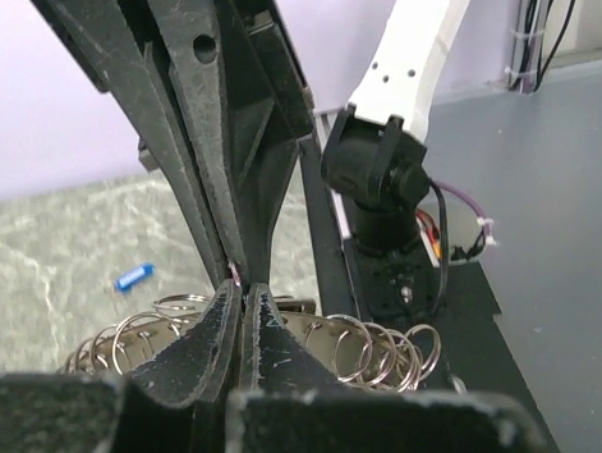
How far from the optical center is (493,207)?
55.5 cm

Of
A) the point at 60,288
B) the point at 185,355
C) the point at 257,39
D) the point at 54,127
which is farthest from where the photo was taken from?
the point at 54,127

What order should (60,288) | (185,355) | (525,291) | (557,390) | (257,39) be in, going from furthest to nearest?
(60,288), (525,291), (557,390), (257,39), (185,355)

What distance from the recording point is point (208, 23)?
5.87 inches

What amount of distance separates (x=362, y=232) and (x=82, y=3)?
0.392 meters

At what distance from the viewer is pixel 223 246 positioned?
0.155 metres

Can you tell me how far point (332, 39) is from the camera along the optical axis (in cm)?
69.0

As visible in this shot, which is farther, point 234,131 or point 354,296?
point 354,296

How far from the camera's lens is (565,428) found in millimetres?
373

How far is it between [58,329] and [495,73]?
2.203 ft

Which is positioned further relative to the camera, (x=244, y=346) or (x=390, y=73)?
(x=390, y=73)

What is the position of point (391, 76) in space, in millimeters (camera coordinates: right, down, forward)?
(76, -127, 429)

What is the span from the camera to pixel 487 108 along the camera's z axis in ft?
2.297

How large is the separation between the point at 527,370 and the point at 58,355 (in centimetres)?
44.3

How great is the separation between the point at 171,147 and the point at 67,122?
0.651 m

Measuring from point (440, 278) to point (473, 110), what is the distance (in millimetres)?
320

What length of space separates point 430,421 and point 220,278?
4.87 inches

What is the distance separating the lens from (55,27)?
0.159 metres

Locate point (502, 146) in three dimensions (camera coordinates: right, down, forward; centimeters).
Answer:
(24.8, -9.8, 63.2)

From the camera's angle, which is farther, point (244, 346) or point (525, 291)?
point (525, 291)

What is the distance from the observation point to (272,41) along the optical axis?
0.181 m

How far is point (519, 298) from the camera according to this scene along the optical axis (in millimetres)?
463

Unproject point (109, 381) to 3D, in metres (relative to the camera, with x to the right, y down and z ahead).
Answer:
(-0.014, 0.011, 0.035)
